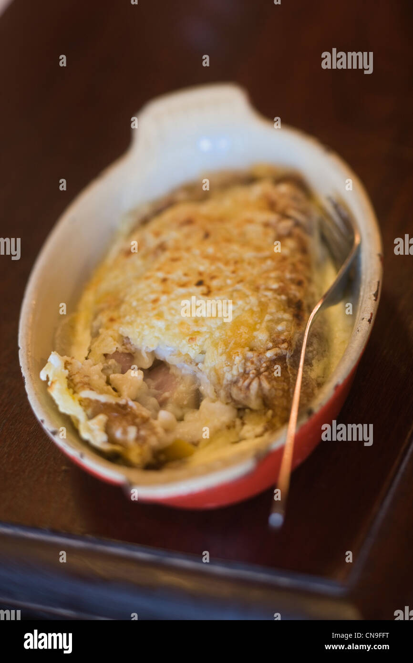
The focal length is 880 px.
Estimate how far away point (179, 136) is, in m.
0.433
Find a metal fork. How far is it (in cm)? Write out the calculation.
Location: (343, 259)
Edge pixels: (273, 527), (345, 212)
Apparent size = sqrt((345 - 273)^2 + (527 - 212)^2) = 323 px
Physical size ≈ 14.0 cm
Depth = focal length * physical size / apparent size = 880 * 14.0 / 323 = 38.1 cm
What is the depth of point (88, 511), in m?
0.336
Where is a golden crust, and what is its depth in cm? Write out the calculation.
Location: (195, 347)
Edge pixels: (93, 445), (304, 186)
Apparent size = sqrt((304 - 93)^2 + (445 - 186)^2) = 334 px
Physical size ≈ 13.6 cm
Depth = focal length * physical size / apparent size = 880 * 13.6 / 334 = 35.8 cm
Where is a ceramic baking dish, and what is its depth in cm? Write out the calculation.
Location: (148, 177)
Edge pixels: (158, 498), (221, 84)
Apparent size = sqrt((221 - 158)^2 + (498 - 84)^2) = 419 px
Physical size ≈ 19.1 cm
Depth = focal length * physical size / apparent size = 880 * 19.1 / 419 = 40.1 cm
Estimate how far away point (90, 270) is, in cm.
41.1
